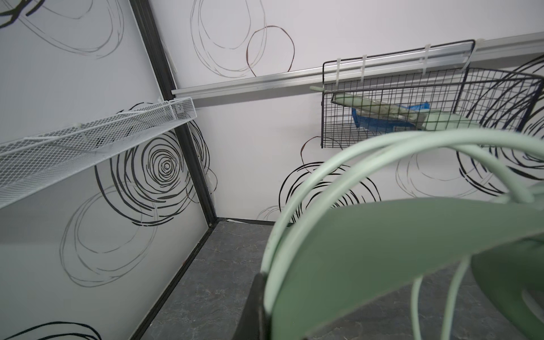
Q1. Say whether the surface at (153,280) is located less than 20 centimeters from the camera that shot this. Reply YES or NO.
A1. NO.

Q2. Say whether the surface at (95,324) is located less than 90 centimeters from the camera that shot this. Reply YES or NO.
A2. YES.

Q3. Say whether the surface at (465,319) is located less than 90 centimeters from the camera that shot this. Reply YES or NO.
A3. YES.

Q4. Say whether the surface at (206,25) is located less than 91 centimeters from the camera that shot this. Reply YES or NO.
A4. YES.

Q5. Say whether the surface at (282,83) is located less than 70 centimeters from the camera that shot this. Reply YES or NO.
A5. YES.

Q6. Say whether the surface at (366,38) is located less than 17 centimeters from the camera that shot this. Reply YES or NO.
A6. NO.

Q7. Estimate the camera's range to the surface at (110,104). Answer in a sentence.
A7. By my estimate, the surface at (110,104) is 41.3 centimeters from the camera.

